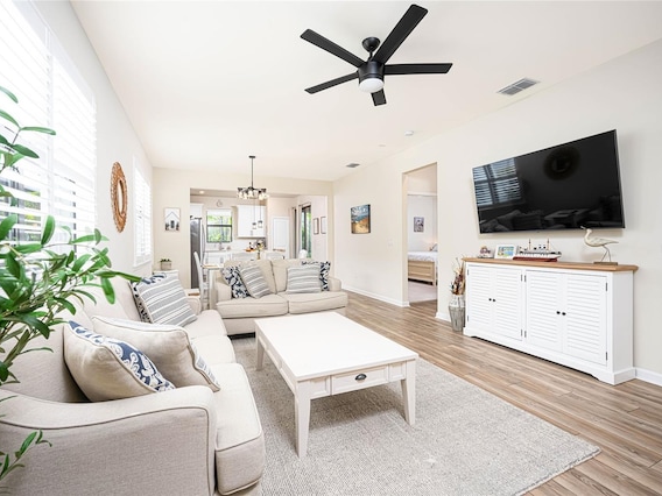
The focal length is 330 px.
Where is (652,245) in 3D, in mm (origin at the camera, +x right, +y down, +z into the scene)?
(2550, -24, 2609)

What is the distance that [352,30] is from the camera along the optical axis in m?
2.33

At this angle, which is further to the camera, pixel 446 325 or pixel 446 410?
pixel 446 325

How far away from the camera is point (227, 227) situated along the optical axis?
10.2m

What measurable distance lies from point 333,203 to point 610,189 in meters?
5.76

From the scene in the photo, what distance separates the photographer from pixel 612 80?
111 inches

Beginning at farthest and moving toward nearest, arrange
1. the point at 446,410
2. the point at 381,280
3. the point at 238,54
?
1. the point at 381,280
2. the point at 238,54
3. the point at 446,410

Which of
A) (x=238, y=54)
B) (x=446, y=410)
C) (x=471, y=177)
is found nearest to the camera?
(x=446, y=410)

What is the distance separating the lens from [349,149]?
17.4 ft

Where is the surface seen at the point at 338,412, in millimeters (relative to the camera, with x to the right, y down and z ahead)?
(50, 1102, 2188)

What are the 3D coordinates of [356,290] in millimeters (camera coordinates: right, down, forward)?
(539, 915, 7049)

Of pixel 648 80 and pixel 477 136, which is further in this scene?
pixel 477 136

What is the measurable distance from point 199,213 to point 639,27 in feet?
30.2

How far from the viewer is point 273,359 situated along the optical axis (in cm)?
224

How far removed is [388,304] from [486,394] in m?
3.37

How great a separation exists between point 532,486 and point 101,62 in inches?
159

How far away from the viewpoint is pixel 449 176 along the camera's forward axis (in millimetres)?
4486

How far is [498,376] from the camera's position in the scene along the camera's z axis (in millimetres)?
2730

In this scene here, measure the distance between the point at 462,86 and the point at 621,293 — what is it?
2.27 meters

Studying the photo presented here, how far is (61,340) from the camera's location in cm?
122

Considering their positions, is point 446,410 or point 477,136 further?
point 477,136

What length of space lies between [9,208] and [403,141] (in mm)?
4550

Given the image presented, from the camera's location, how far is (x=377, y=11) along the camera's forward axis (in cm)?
212
